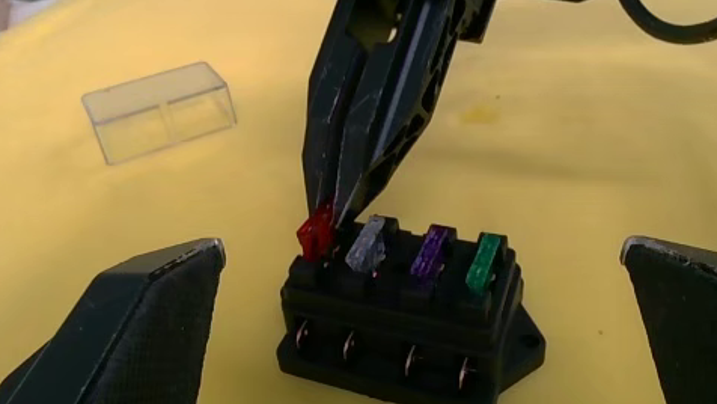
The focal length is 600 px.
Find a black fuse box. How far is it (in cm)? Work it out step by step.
Pixel: (437, 348)
Endpoints: (283, 294), (544, 340)
Apparent size = sqrt((544 - 283)^2 + (340 - 294)^2) = 265 px
True size ≈ 7.5 cm
Depth = focal length * true size / apparent size = 600 * 7.5 / 265 = 17.0 cm
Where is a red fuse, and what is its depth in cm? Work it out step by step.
Pixel: (317, 235)
Endpoints: (314, 212), (317, 260)
Apparent size = sqrt((317 - 314)^2 + (260 - 212)^2) = 48 px
True size ≈ 1.4 cm
Depth = focal length * true size / apparent size = 600 * 1.4 / 48 = 17.5 cm
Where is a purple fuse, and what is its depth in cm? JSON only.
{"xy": [427, 266], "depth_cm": 15.8}
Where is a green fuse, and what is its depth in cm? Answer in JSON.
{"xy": [481, 270], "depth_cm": 15.2}
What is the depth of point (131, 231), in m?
0.241
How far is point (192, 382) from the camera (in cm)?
8.7
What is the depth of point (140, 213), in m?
0.250
